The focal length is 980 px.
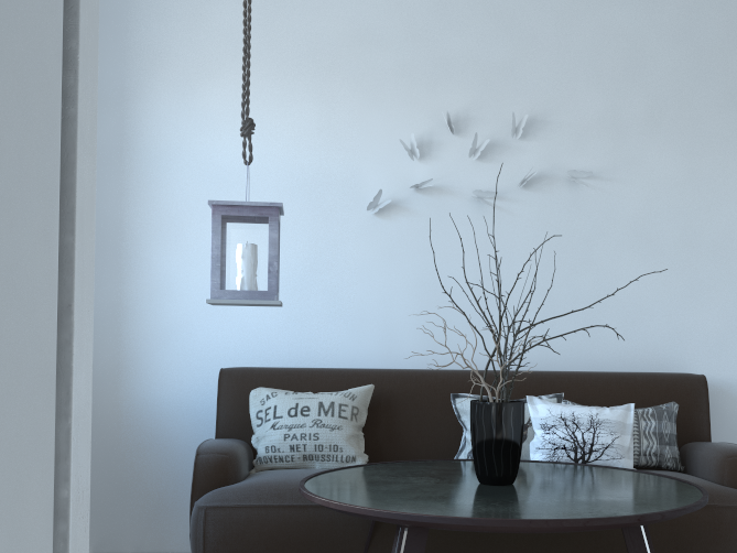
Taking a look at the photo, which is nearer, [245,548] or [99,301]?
[245,548]

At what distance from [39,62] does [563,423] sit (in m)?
3.45

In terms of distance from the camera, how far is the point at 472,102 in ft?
14.8

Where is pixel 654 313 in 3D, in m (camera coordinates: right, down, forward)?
(1.33, 0.17, 4.45)

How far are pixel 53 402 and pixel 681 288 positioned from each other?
4.15 meters

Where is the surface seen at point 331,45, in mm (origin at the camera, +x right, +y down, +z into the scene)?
(-165, -1042, 4519)

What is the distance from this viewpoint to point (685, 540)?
3.41 metres

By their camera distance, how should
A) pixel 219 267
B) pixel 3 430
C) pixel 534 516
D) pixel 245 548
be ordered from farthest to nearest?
pixel 245 548 → pixel 219 267 → pixel 534 516 → pixel 3 430

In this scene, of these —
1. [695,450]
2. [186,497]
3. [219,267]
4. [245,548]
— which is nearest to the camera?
[219,267]

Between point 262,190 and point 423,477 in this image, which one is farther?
point 262,190

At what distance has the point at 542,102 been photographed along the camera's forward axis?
4.51m

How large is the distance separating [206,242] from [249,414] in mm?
828

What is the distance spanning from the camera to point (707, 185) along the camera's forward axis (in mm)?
4490

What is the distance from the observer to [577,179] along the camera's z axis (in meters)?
4.49

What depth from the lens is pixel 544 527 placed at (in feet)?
8.09

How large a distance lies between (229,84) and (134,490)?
1862mm

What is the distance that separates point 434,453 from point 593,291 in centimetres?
108

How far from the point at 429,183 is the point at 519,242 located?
50 centimetres

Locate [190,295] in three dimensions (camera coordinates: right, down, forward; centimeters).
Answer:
(-79, 9, 444)

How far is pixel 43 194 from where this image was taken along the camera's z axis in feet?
2.08

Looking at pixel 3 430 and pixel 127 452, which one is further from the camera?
pixel 127 452

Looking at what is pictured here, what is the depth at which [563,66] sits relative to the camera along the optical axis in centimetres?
452

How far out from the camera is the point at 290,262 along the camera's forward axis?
14.6ft
